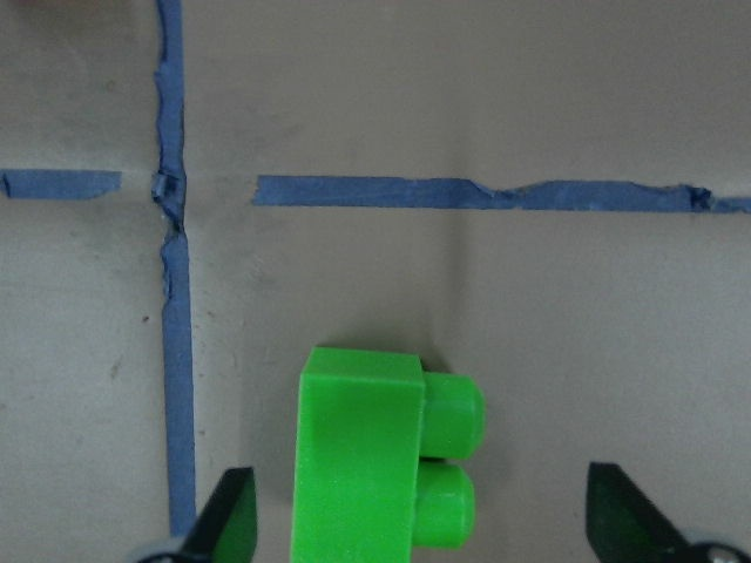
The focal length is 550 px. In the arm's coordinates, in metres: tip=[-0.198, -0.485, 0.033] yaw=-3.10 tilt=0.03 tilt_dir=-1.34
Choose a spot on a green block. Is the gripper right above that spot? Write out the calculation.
Green block: pixel (371, 501)
Where the gripper would land: (417, 472)
Gap right in the image ≈ -0.013 m
Gap up in the image ≈ -0.009 m
Image right, in the arm's axes = (cos(yaw), sin(yaw)) = (cos(-3.10), sin(-3.10)) = (-0.999, -0.042)
Image up, in the arm's axes = (-sin(yaw), cos(yaw)) = (0.042, -0.999)
Move = gap right · image right + gap up · image up = -0.013 · (-0.999, -0.042) + (-0.009) · (0.042, -0.999) = (0.013, 0.010) m
Goal = tip + move = (-0.198, -0.485) + (0.013, 0.010) = (-0.185, -0.475) m
Distance to move = √(0.013² + 0.010²) = 0.016 m
Lined up (within 0.02 m)? 0.016 < 0.02, so yes
